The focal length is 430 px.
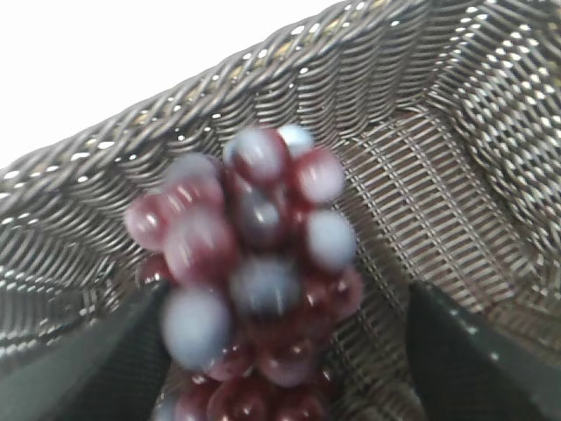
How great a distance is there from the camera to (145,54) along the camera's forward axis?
0.296 meters

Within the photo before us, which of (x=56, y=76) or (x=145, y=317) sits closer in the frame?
(x=145, y=317)

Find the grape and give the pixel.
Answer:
[255, 290]

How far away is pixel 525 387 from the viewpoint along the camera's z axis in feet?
0.229

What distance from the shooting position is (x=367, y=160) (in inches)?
11.32

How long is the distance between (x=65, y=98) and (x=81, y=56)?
31 mm

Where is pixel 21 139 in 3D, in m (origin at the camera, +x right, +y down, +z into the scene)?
(-0.163, -0.036, 0.273)

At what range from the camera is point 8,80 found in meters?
0.279

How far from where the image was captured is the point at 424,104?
11.76 inches

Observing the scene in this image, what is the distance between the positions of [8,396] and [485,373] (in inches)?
3.13

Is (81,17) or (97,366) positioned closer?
(97,366)

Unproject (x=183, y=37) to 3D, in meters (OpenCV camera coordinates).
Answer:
(-0.067, -0.110, 0.300)

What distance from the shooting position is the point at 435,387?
101mm

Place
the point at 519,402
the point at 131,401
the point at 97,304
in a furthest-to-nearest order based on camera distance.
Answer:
the point at 97,304, the point at 131,401, the point at 519,402

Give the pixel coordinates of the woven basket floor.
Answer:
(412,175)

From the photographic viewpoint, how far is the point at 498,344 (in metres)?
0.085

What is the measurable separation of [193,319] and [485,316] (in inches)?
8.91

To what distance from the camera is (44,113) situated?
0.278 m

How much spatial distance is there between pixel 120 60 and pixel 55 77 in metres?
0.042
